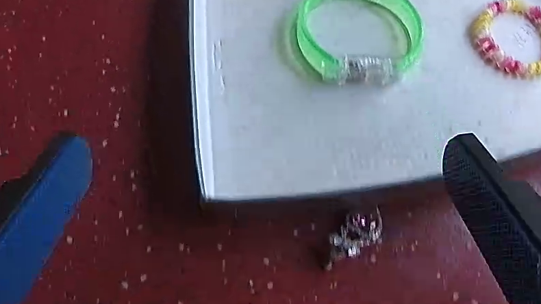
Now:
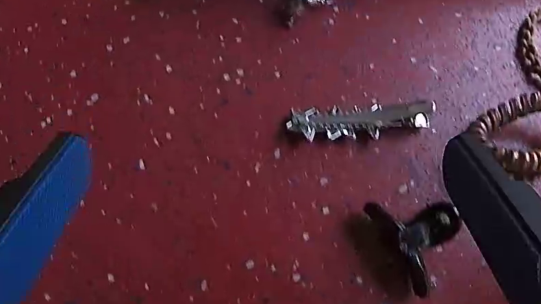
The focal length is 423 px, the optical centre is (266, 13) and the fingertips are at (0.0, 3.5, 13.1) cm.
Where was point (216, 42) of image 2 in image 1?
[244, 288]
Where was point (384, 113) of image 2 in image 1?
out of view
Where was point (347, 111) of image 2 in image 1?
out of view
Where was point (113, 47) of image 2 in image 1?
[128, 284]
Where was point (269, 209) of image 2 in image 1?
out of view
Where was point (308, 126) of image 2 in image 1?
out of view
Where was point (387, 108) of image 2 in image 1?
out of view
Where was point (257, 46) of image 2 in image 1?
[291, 293]
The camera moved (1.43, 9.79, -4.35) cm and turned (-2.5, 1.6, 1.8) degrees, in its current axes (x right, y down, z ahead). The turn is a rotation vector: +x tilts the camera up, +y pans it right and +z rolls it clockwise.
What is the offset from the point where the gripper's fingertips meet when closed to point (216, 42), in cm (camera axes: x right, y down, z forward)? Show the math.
Same point in image 1: (244, 288)
Lens distortion: too large to triangulate
Depth by eye ≈ 20.3 cm
Right of the camera = (x - centre x) * depth / focal length = (216 - 266) * 20.3 / 423 = -2.4 cm
Down from the camera = (y - centre y) * depth / focal length = (42 - 13) * 20.3 / 423 = 1.4 cm
From the fingertips = (right, down, depth) - fingertips = (-2.4, 1.4, 20.3) - (0.0, 3.5, 13.1) = (-2.4, -2.1, 7.2) cm
If I closed now, would that point be between the fingertips? no
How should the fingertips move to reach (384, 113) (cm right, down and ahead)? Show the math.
Same point in image 1: out of view, so can't triangulate
Depth by eye ≈ 17.3 cm
Right of the camera ≈ 5.1 cm
Down from the camera ≈ 4.3 cm
From the fingertips = (right, down, depth) - fingertips = (5.1, 4.3, 17.3) - (0.0, 3.5, 13.1) = (5.1, 0.8, 4.2) cm
If I closed now, would that point be between the fingertips? no
